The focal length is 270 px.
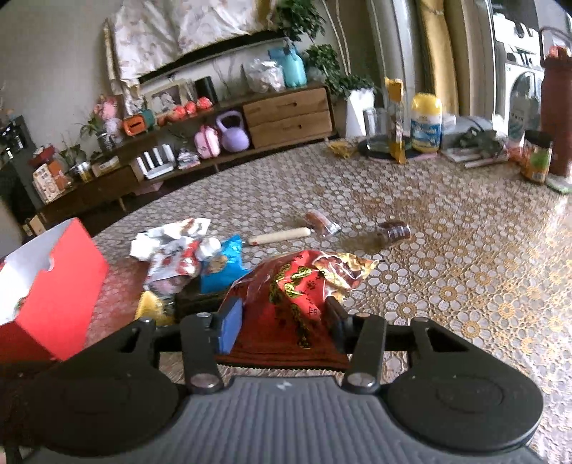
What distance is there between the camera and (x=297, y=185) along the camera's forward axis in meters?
0.453

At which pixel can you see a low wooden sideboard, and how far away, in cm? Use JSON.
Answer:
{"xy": [290, 114], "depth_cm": 148.1}

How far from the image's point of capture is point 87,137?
1.682 m

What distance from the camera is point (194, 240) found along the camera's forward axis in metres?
0.337

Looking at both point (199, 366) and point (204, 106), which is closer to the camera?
point (199, 366)

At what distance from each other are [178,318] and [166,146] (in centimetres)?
176.7

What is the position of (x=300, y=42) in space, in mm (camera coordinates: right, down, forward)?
(116, -1262, 1385)

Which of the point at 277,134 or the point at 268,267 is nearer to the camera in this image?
the point at 268,267

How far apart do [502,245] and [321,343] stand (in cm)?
28.3

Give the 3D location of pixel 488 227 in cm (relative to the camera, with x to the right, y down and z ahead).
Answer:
(26.9, -1.4, 27.4)

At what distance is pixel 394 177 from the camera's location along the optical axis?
406mm

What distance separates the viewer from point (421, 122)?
0.410 m

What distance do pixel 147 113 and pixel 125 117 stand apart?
21.2 centimetres

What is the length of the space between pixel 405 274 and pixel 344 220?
0.121 metres

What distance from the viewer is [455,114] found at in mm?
1250

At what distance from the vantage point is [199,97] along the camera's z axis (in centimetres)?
158.9

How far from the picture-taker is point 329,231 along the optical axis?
0.333 metres

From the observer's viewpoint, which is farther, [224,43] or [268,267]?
[224,43]
